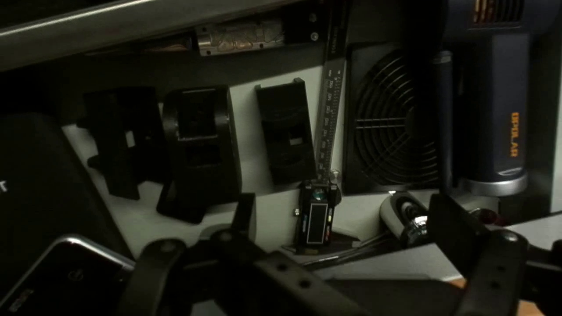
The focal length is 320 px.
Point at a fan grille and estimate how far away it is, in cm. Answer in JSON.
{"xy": [386, 127], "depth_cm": 26.7}
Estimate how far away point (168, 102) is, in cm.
22.5
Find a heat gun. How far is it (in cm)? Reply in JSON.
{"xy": [496, 114], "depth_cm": 22.4}
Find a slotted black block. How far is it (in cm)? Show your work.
Position in the image: (287, 136)
Edge pixels: (279, 85), (296, 181)
Apparent size = sqrt((296 - 279)**2 + (181 - 85)**2) = 97 px
Physical size ~ 7.4 cm
Distance = focal length * physical size / apparent size = 320 * 7.4 / 97 = 24.4 cm
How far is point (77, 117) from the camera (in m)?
0.250
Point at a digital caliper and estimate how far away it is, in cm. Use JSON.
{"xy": [317, 223], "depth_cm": 28.6}
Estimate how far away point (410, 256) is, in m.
0.217
